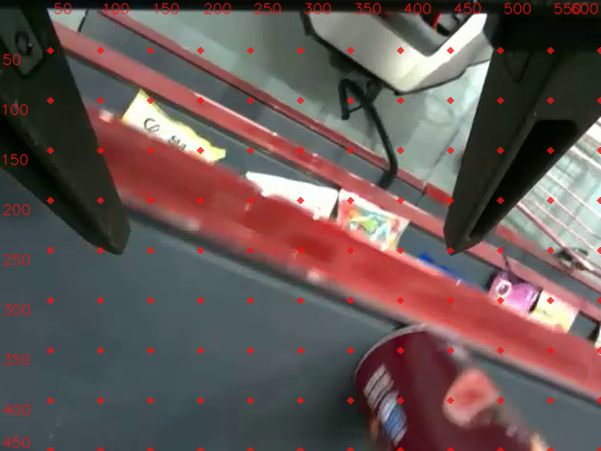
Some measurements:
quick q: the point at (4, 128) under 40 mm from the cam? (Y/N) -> N
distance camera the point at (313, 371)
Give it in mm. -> 219
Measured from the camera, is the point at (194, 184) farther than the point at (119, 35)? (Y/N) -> N
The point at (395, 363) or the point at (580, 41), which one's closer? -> point at (580, 41)
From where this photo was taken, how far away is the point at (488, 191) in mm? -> 95
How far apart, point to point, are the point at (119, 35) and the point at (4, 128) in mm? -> 919
